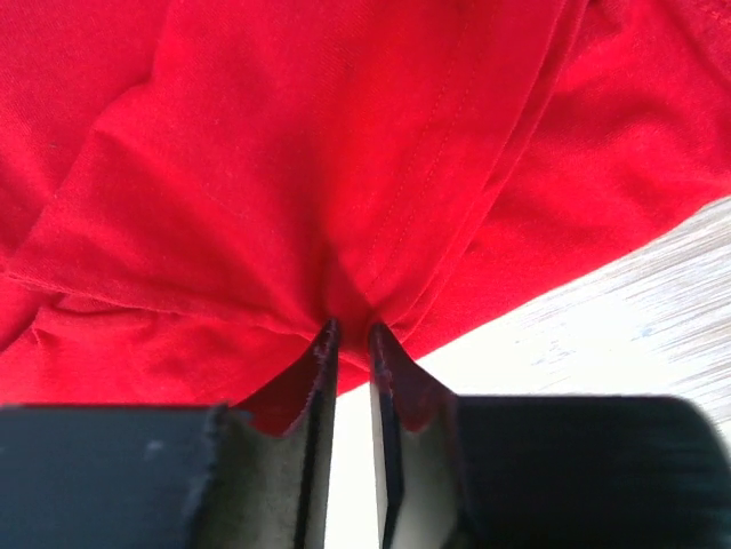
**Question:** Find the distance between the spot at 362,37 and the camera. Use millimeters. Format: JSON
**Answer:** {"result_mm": 110}

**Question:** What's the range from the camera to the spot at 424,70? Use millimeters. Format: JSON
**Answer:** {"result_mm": 113}

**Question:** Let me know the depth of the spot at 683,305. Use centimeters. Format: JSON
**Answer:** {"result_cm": 16.9}

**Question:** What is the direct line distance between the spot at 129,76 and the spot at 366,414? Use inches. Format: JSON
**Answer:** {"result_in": 5.8}

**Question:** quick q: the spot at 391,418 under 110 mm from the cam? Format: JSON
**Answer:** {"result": true}

